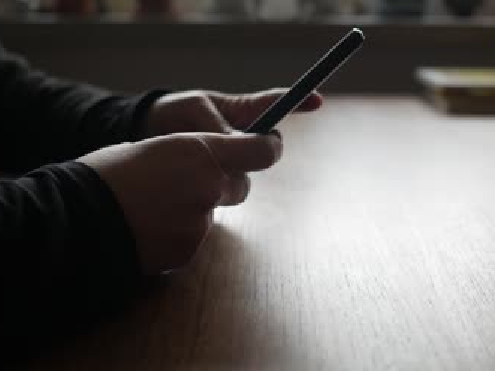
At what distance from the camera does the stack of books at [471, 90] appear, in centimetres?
I'd estimate 147.8 cm.
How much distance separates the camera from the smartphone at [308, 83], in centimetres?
About 78.5 cm.
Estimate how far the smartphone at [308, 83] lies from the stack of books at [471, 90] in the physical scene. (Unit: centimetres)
I'd say 73.0 cm.
